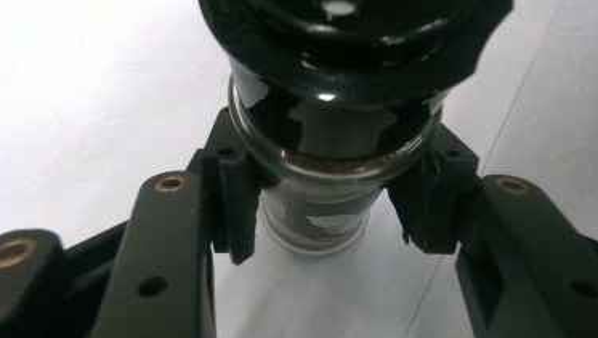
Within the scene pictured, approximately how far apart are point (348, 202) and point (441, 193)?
0.056 ft

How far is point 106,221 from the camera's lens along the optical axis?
0.137 metres

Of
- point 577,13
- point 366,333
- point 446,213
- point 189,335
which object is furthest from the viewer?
point 577,13

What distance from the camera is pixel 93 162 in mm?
148

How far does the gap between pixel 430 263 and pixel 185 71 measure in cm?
13.9

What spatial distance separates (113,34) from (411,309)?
0.621 ft

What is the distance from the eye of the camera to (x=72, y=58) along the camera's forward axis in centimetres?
17.1

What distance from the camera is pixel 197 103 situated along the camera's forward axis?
0.528ft

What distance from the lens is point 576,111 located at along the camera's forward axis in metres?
0.160

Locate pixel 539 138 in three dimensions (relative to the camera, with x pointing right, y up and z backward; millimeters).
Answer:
(108, 14, -154)

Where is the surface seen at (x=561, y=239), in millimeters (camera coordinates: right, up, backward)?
(32, -9, -42)

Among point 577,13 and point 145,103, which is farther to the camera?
point 577,13

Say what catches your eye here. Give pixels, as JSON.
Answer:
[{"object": "small glass spice jar", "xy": [321, 152]}]

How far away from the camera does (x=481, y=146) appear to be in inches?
5.99

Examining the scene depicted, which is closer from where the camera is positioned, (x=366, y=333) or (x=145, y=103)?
(x=366, y=333)

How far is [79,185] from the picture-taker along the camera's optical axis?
14.4 centimetres

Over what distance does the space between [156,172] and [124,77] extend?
5.6cm

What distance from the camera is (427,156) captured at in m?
0.065
